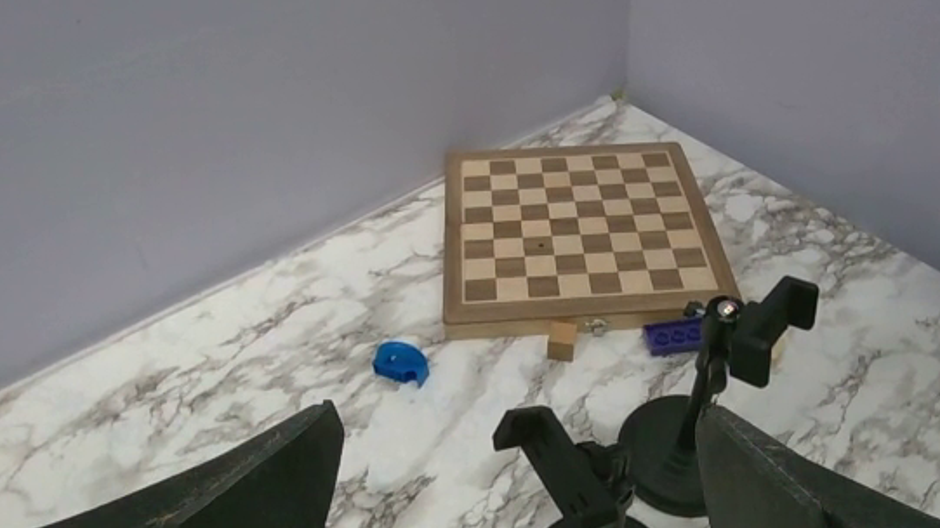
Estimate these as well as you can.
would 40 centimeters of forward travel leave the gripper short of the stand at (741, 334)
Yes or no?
no
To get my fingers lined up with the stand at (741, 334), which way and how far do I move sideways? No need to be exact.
right 0.12 meters
